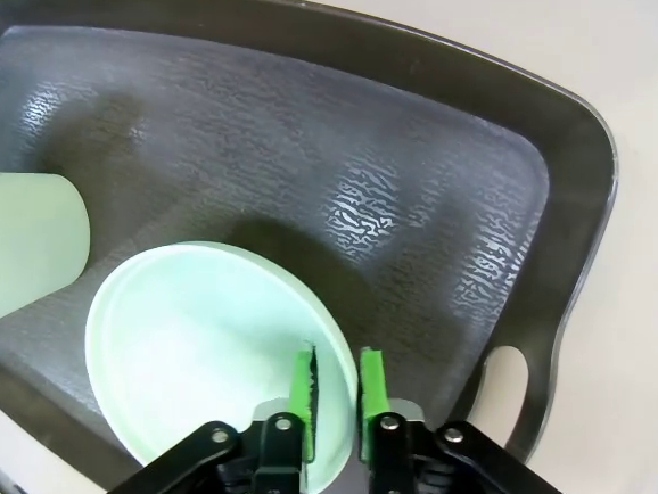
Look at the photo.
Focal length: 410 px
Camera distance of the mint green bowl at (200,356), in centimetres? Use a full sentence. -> In camera coordinates, the mint green bowl at (200,356) has a depth of 16.6 cm.
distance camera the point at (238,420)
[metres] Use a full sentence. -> Along the camera's viewing axis, the point at (238,420) is 0.168 m out.
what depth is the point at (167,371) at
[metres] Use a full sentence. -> From the lens, the point at (167,371) is about 0.167 m away.
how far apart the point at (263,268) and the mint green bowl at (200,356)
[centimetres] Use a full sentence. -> distance from the point at (263,268) to the mint green bowl at (200,356) is roughly 6.0 cm
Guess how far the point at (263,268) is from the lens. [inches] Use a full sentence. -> The camera sees the point at (263,268) at a depth of 5.3 in.
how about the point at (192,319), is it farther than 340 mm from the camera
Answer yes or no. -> No.
